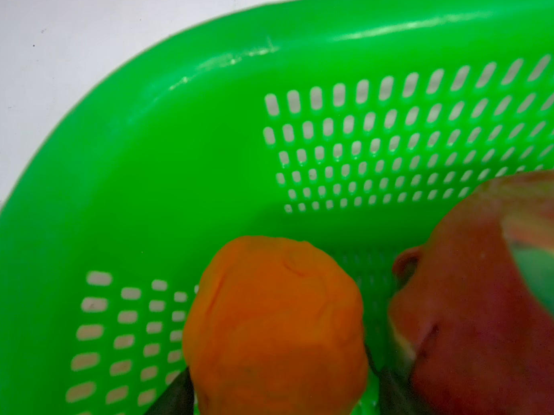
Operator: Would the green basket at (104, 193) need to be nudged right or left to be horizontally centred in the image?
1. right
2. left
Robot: 1.
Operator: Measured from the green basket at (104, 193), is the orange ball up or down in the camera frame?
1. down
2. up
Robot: 1.
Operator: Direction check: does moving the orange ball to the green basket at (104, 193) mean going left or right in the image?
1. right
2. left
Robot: 2.
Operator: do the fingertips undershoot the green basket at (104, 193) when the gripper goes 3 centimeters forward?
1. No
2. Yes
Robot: 1.
